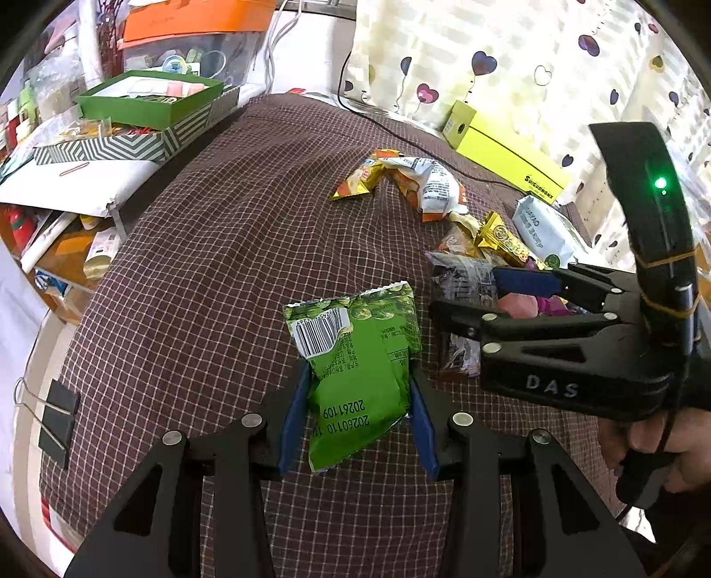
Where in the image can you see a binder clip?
(56,423)

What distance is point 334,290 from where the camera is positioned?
176 mm

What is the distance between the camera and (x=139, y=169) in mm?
206

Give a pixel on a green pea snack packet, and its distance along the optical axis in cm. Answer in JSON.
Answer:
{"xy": [358, 369], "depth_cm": 10.3}

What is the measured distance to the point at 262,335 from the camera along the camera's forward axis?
148 millimetres

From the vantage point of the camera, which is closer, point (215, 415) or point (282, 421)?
point (282, 421)

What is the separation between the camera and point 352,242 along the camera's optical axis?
20.4 centimetres

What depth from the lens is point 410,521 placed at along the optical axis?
0.357 feet

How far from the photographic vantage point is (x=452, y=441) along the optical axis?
7.0 centimetres

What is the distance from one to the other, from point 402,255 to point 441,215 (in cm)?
6.9

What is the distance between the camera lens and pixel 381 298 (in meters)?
0.130

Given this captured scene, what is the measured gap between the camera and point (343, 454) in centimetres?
9.6

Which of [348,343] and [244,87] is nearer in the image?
[348,343]

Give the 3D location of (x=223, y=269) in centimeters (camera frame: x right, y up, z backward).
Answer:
(-8.3, 1.8, -16.1)

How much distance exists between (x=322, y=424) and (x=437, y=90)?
2.107ft

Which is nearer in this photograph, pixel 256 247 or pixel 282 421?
pixel 282 421

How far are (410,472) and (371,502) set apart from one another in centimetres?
2.8

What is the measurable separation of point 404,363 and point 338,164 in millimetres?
236

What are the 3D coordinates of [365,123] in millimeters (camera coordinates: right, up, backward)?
(18, 265, -356)
